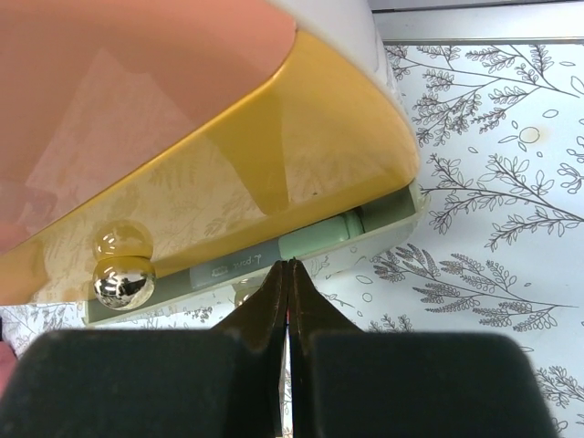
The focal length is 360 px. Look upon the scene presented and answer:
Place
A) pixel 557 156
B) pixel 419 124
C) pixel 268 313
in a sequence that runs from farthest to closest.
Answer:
pixel 419 124 → pixel 557 156 → pixel 268 313

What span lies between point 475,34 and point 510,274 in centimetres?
14.0

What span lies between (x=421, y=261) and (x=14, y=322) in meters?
0.562

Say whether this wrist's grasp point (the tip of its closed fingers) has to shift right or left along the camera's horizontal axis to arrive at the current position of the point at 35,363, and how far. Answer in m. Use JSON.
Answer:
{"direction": "left", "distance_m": 0.022}

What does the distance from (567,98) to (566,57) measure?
2.2 cm

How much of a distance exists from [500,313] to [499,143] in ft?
0.302

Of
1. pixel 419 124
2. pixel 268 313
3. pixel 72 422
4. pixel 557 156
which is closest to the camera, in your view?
pixel 72 422

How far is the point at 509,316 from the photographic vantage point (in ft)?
0.609

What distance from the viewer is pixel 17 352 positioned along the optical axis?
1.590 ft

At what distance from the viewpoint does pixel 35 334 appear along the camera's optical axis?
1.519 feet

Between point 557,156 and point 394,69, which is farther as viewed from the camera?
point 394,69

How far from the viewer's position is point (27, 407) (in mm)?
30

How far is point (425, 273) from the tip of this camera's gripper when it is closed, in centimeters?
10.1

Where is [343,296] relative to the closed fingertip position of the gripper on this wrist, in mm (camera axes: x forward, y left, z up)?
(88, -35, -29)

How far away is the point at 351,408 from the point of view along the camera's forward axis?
30 mm

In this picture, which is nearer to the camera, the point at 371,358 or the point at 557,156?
the point at 371,358

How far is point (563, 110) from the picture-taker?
7.15 inches

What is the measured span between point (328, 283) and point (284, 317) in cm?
15.6

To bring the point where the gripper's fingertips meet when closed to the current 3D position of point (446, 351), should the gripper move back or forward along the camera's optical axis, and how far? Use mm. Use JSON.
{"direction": "back", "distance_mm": 117}

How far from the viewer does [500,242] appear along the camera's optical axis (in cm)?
19.1

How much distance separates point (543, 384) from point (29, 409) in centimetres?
21.6

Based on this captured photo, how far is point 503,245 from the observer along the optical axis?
0.624ft

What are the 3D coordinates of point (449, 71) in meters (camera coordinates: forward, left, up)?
(0.214, -0.095, 0.091)

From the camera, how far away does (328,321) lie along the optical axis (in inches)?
3.31

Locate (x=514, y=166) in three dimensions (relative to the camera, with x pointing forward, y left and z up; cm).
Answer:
(19.1, -11.9, 3.0)

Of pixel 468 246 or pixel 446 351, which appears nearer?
pixel 446 351

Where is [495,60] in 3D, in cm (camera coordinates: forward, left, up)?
(20.1, -11.5, 9.2)
